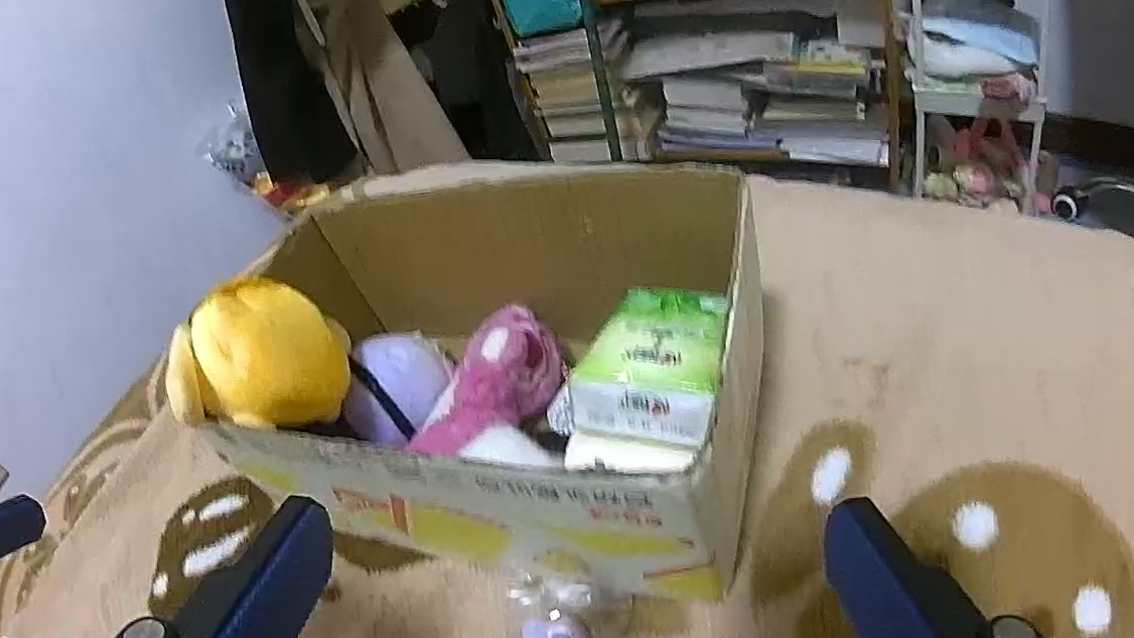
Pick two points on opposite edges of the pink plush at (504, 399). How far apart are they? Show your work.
True size ≈ 4.8 cm
Edges: (453, 370), (535, 417)
Size in pixels = √((535 - 453)² + (417 - 370)²) = 95 px
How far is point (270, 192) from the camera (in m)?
1.16
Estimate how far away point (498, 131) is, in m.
1.27
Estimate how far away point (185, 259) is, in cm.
114.4
